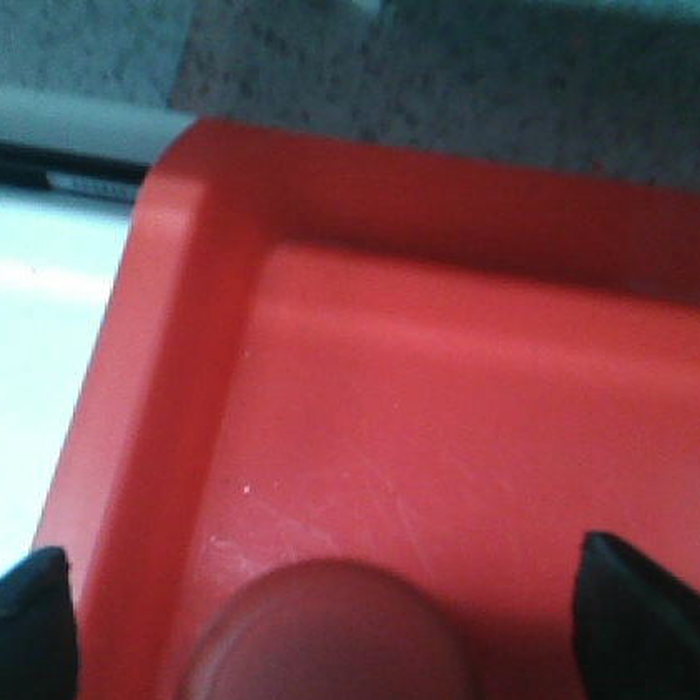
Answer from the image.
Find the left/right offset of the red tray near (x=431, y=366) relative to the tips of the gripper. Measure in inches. 0.9 in to the right
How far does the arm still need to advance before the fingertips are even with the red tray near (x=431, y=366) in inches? 3.3 in
